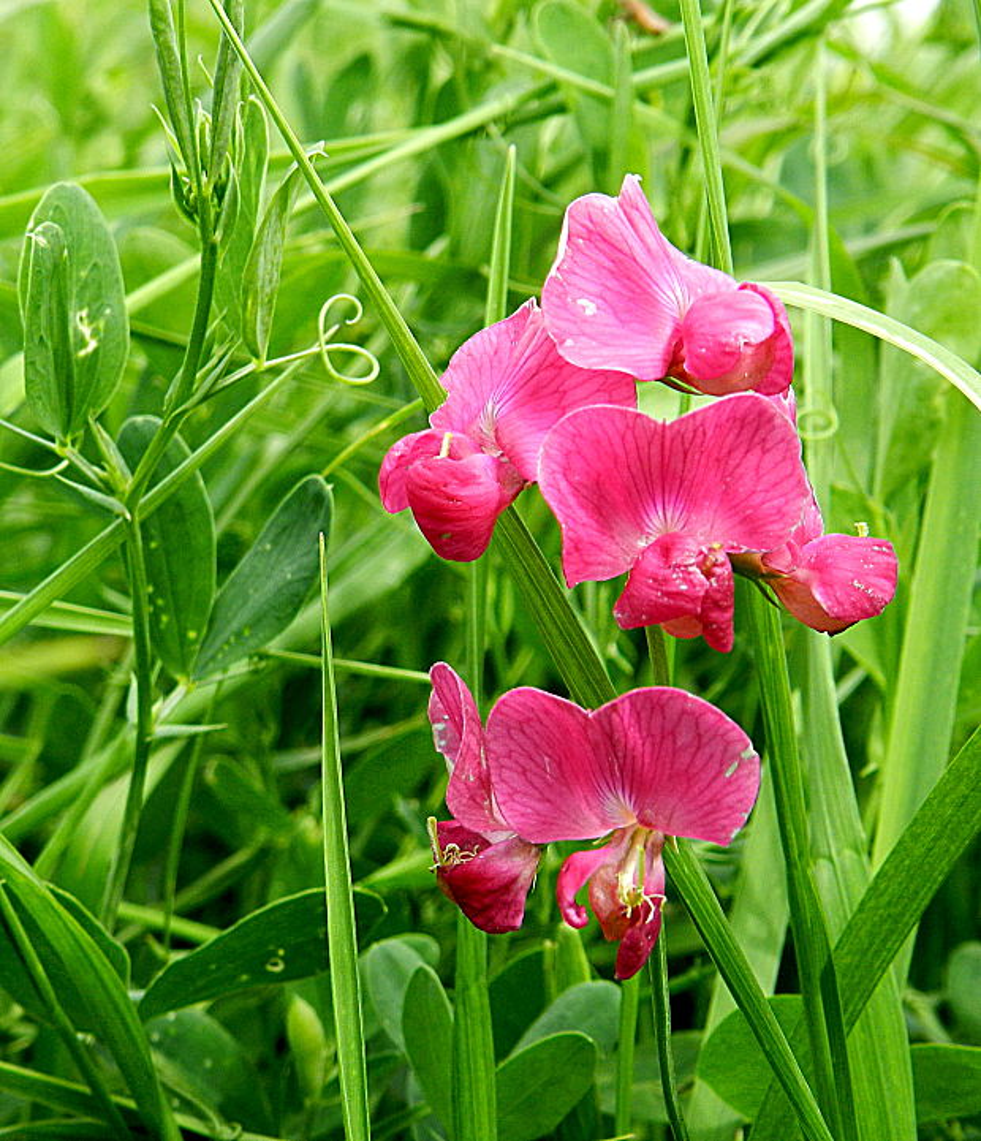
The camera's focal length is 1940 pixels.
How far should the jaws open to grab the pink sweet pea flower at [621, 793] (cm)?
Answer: Around 1.9cm across.
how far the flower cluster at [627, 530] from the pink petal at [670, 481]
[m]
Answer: Straight line: 0.005m.
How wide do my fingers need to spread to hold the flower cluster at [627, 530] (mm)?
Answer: roughly 37mm
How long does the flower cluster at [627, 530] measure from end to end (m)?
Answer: I'd say 0.057m.
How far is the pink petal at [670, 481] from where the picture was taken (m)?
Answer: Approximately 0.136m.
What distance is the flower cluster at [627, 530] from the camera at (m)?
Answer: Roughly 0.138m from the viewpoint.
